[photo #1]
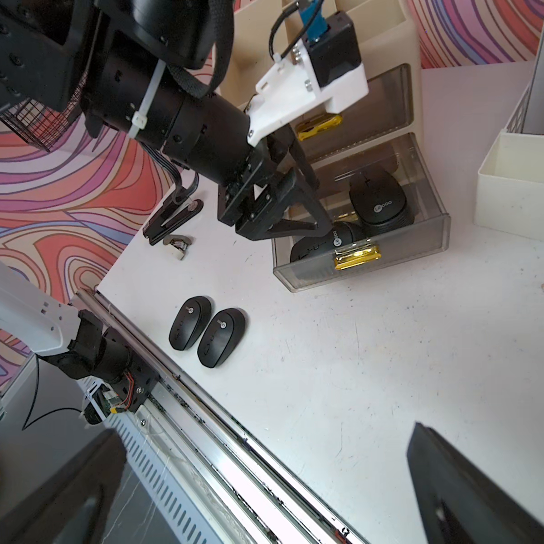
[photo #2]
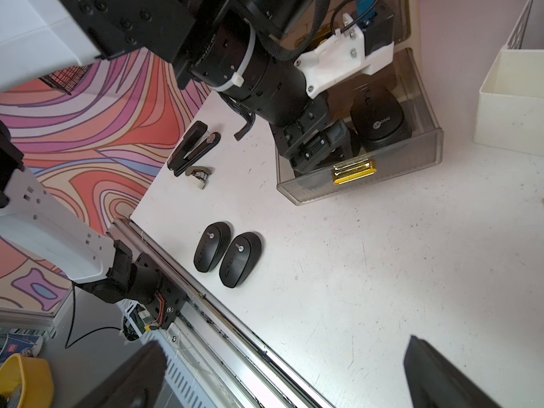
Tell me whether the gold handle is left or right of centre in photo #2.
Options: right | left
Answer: right
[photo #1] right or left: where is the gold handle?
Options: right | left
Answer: right
